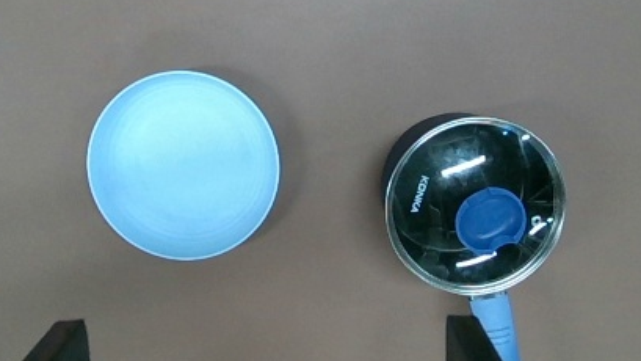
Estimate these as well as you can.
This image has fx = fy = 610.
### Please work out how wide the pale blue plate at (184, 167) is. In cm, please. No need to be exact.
around 19 cm

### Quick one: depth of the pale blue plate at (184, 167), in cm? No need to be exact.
around 62 cm

